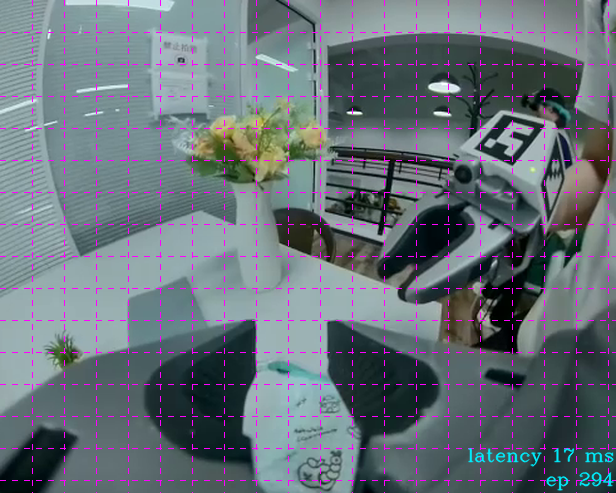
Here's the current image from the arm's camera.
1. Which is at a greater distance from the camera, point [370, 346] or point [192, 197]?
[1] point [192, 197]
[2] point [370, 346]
1
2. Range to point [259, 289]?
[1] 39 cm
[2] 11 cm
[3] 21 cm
1
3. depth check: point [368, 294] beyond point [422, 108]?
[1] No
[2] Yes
1
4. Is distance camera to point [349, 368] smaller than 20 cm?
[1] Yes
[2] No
1
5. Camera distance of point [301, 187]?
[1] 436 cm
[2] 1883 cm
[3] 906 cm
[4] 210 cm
4
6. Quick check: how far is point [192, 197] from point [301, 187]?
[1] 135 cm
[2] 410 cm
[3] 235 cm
1
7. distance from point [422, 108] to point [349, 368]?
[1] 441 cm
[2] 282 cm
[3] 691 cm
1
